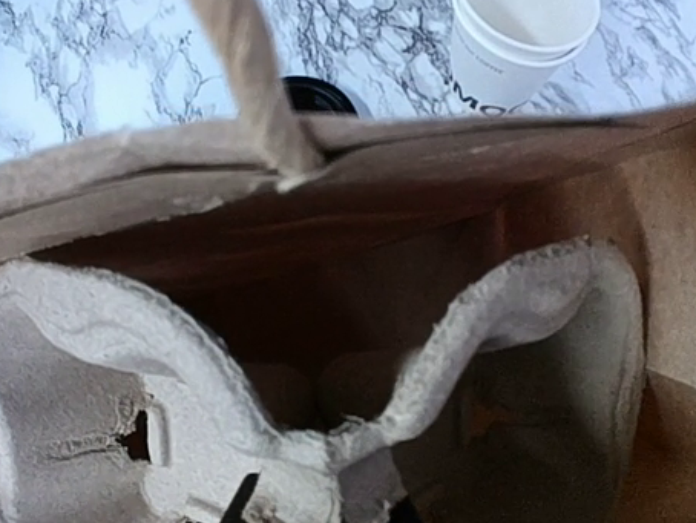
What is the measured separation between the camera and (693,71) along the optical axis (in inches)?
15.35

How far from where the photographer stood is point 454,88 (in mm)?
370

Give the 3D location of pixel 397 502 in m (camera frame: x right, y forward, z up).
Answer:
(0.009, 0.082, -0.040)

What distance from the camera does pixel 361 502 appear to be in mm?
73

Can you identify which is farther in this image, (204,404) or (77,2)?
(77,2)

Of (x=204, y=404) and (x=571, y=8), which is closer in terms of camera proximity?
(x=204, y=404)

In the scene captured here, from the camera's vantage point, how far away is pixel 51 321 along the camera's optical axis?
77mm

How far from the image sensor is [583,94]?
0.386 metres

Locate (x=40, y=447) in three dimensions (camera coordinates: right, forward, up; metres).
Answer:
(-0.070, 0.103, -0.044)

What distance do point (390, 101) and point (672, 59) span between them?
269mm

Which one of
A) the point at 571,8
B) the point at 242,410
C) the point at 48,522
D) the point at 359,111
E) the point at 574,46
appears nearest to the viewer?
the point at 242,410

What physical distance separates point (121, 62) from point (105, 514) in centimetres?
38.9

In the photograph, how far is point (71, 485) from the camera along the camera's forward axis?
0.108m

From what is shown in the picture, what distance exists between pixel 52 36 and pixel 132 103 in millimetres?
127

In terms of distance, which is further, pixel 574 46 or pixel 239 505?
pixel 574 46

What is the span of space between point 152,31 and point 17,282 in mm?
396

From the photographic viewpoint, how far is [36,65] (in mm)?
400

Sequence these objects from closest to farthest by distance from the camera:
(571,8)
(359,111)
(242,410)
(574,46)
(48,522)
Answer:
(242,410), (48,522), (574,46), (571,8), (359,111)

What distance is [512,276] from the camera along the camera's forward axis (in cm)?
7.4

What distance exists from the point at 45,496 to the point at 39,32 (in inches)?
18.18

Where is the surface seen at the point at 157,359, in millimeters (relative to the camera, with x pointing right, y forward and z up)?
(-27, 71, -14)

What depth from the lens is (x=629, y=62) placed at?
0.391m

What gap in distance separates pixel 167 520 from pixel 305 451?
0.277ft
